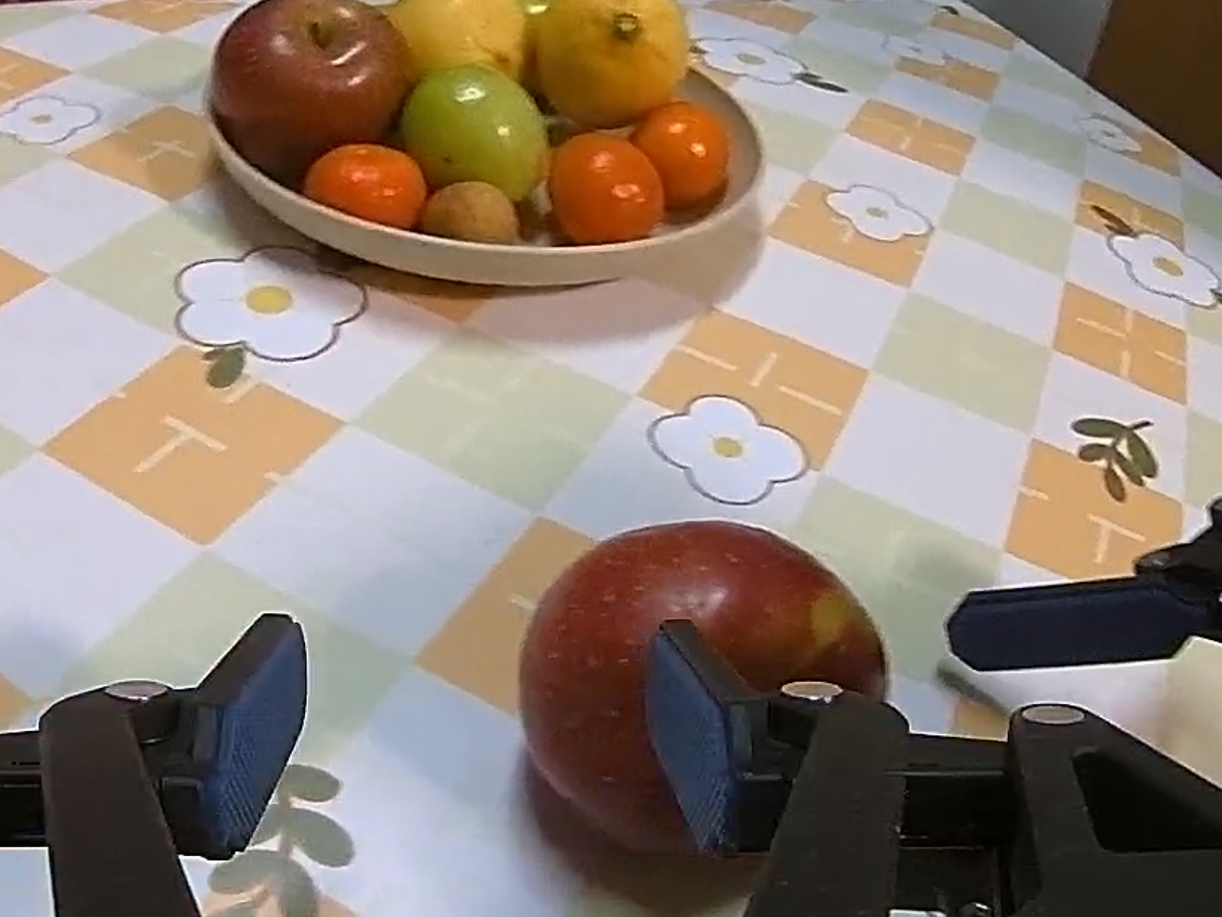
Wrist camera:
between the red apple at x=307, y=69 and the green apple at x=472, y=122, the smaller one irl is the green apple.
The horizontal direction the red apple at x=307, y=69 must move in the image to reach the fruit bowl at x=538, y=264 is right.
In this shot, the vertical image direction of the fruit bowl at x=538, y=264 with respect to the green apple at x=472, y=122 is down.
